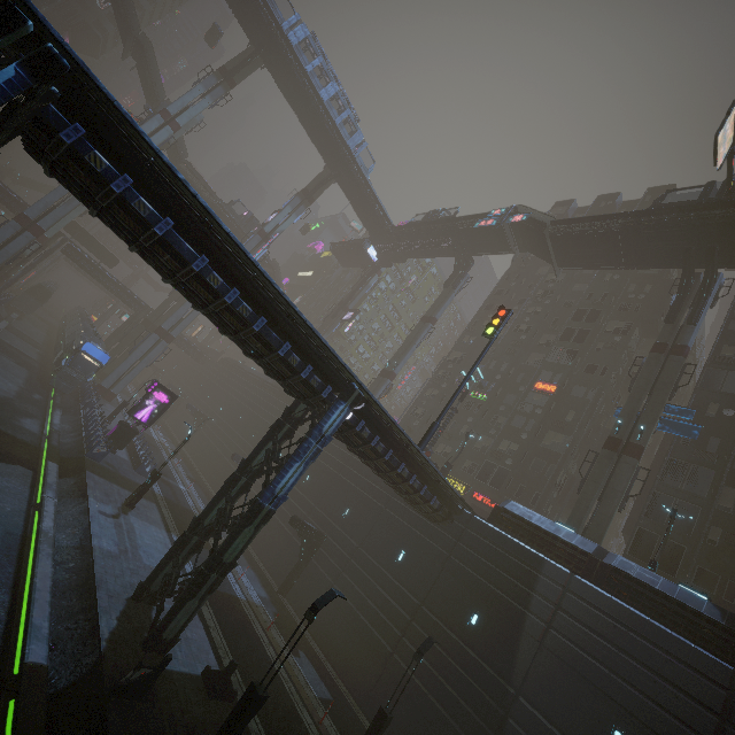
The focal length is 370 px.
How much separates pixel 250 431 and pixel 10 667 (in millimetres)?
33422

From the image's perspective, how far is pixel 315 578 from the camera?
26.0 meters

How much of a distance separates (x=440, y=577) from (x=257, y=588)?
1210cm

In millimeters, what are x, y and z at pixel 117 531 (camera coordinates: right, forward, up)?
(-12595, 18531, -8252)

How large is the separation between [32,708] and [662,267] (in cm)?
4304

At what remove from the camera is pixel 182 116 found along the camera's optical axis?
4100 cm

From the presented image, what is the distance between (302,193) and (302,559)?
45.7 meters

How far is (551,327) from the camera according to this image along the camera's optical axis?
4344 cm

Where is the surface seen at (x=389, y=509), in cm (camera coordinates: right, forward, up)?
(161, 2647, -1022)

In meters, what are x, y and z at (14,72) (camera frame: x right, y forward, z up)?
(-7.95, 8.27, 6.63)

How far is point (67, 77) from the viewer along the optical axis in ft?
31.4

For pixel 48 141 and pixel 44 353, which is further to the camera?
pixel 44 353

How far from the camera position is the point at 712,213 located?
26.1m

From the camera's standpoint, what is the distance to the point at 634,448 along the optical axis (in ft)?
80.5

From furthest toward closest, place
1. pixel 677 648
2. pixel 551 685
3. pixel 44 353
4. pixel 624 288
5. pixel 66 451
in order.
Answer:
1. pixel 44 353
2. pixel 624 288
3. pixel 66 451
4. pixel 551 685
5. pixel 677 648

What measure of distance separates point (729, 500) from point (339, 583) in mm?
27750

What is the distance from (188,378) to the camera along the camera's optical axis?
65.6 m

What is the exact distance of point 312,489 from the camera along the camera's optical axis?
105ft

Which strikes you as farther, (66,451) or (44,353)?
(44,353)

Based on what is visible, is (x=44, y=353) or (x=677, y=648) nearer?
(x=677, y=648)

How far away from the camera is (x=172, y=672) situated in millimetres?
12766

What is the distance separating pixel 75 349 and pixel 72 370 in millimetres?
2026

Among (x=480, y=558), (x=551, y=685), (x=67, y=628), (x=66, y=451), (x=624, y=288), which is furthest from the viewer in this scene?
(x=624, y=288)
